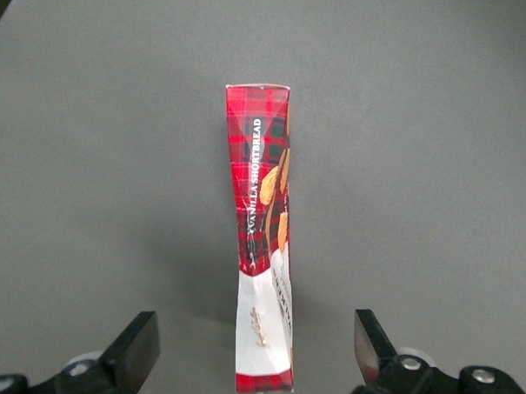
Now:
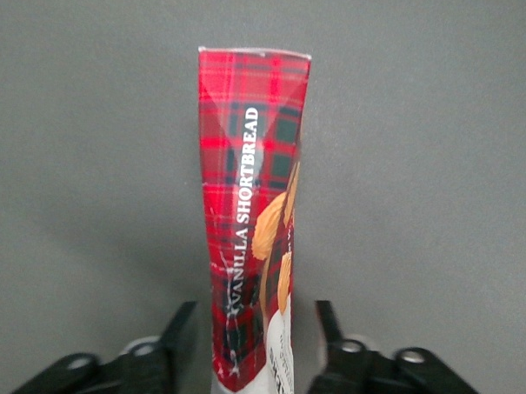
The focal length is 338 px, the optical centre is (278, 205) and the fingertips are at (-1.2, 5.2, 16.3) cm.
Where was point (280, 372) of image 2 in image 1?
[281, 286]
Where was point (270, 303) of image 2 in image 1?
[272, 242]
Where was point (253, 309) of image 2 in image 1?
[261, 233]
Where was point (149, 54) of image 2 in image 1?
[183, 77]
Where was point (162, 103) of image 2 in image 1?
[193, 111]
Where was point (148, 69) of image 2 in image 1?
[182, 87]
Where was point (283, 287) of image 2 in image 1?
[282, 235]
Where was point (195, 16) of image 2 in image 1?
[214, 48]
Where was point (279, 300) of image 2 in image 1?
[279, 242]
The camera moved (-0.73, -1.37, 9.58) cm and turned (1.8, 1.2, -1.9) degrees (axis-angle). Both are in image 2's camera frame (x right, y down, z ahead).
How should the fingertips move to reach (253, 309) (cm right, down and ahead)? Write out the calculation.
In image 1: (261, 233)
Lens distortion: small
Corrected for the turn = (261, 233) rotated by (-1.8, -1.2, 1.9) degrees = (253, 243)
Shift in y = 243 − 309 = -66 px
Pixels from centre = 243 − 205 = 38 px
Depth = (focal length × move down − pixels from centre × move ahead) / shift = (338 × (-1.37) − 38 × 9.58) / (-66) = (-463.06 − 364.04) / (-66) = -827.1 / (-66) = 12.5 cm
Right of the camera = (x − centre x) × depth / focal length = (253 − 278) × 12.5 / 338 = -0.9 cm
Down from the camera = (y − centre y) × depth / focal length = (309 − 205) × 12.5 / 338 = 3.8 cm
Offset = (right, down, depth) − fingertips = (-0.9, 3.8, 12.5) − (-1.2, 5.2, 16.3) = (0.3, -1.4, -3.8) cm
Between the fingers? no
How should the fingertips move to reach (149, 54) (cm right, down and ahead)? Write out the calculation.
In image 1: (183, 77)
Lens distortion: small
Corrected for the turn = (183, 77) rotated by (-1.8, -1.2, 1.9) degrees = (181, 85)
Shift in x = 181 − 149 = 32 px
Pixels from centre = 181 − 278 = -97 px
Depth = (focal length × move right − pixels from centre × move ahead) / shift = (338 × (-0.73) − (-97) × 9.58) / 32 = (-246.74 − (-929.26)) / 32 = 682.52 / 32 = 21.3 cm
Right of the camera = (x − centre x) × depth / focal length = (149 − 278) × 21.3 / 338 = -8.1 cm
Down from the camera = (y − centre y) × depth / focal length = (54 − 205) × 21.3 / 338 = -9.5 cm
Offset = (right, down, depth) − fingertips = (-8.1, -9.5, 21.3) − (-1.2, 5.2, 16.3) = (-6.9, -14.7, 5.0) cm
Between the fingers? no
